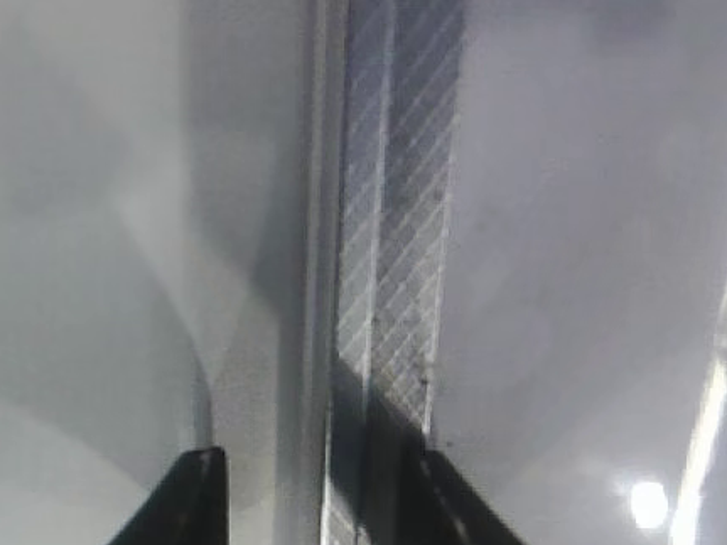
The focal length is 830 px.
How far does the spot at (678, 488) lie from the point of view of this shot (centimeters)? Around 15.3 cm.
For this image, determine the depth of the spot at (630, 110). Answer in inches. It's 5.0 in away.
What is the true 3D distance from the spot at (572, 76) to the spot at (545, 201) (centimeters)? Straight line: 1.8 cm.
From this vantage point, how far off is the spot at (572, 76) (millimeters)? It's roughly 121 mm from the lens.
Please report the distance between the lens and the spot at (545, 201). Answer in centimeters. 12.7 cm or so.
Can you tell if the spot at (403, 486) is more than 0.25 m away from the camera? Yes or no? no
